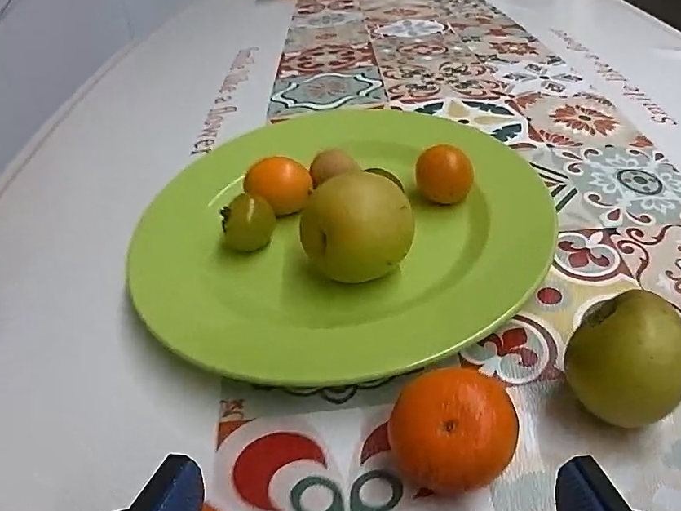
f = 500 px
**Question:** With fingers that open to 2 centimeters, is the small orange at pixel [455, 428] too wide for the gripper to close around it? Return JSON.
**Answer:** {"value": true}

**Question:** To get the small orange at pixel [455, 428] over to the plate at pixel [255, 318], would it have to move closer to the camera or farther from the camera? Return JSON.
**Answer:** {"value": "farther"}

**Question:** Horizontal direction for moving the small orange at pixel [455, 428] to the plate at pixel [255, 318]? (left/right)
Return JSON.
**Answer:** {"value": "left"}

